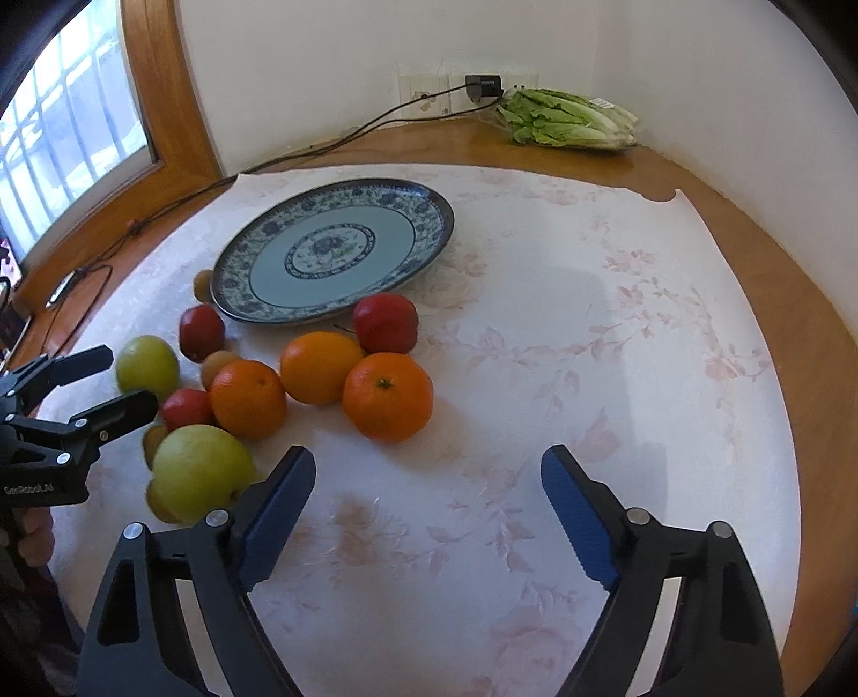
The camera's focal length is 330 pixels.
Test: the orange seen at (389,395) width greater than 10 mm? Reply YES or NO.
YES

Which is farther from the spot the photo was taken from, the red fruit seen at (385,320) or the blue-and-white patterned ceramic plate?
blue-and-white patterned ceramic plate

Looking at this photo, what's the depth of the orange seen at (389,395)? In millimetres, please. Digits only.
117

